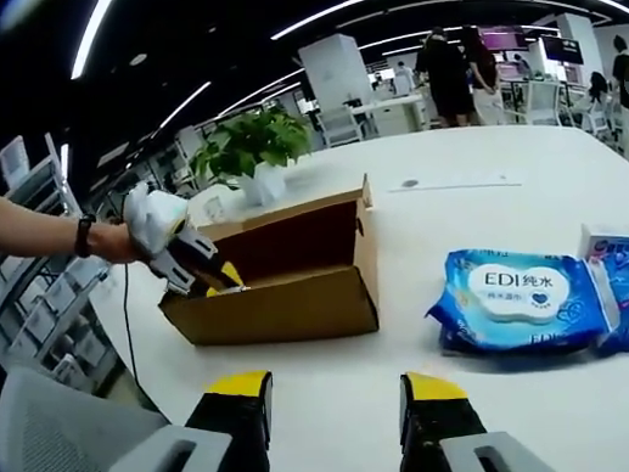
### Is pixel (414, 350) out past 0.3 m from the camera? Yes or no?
No.

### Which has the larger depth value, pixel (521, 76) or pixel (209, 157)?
Pixel (521, 76).

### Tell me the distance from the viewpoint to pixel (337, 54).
4.44 m.

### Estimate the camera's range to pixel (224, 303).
0.27 m.

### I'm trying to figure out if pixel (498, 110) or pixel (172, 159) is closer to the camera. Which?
Pixel (498, 110).

